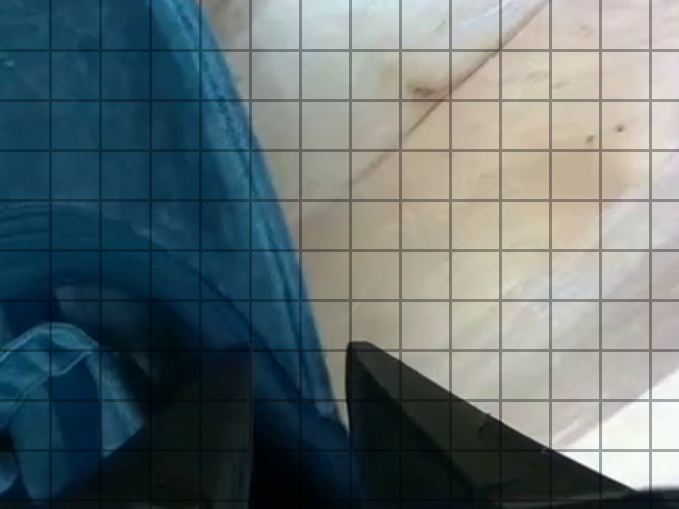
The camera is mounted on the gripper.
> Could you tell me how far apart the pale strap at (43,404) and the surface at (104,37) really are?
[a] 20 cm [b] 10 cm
[b]
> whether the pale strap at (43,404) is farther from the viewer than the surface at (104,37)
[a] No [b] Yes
[b]
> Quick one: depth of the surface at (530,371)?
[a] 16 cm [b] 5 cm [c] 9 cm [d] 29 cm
[a]
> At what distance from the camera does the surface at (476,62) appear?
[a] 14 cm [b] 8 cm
[a]
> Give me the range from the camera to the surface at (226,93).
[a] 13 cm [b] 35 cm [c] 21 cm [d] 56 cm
[a]
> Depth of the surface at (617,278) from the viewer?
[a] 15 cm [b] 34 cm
[a]
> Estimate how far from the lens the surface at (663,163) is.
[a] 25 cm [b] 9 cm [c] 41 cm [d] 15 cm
[d]
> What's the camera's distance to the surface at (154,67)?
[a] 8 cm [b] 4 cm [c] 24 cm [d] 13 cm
[d]
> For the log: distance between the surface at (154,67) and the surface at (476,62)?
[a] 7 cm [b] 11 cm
[a]
